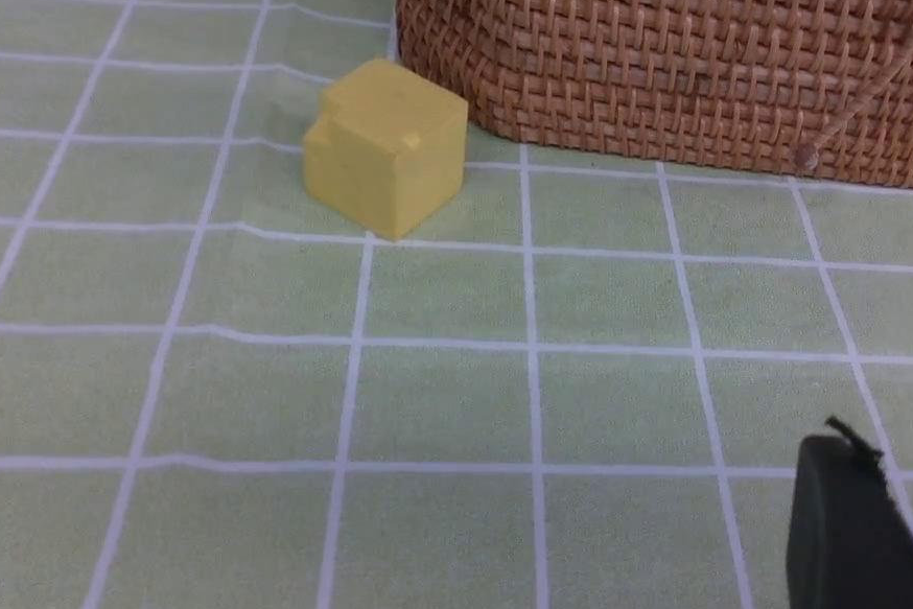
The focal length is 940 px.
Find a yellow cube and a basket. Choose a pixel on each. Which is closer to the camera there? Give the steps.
Yellow cube: at (385, 139), depth: about 26.4 cm
Basket: at (849, 29), depth: about 29.3 cm
Compare the depths: 26.4 < 29.3
Answer: yellow cube
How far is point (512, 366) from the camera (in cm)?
25.9
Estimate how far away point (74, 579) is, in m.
0.200
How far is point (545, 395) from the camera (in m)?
0.253
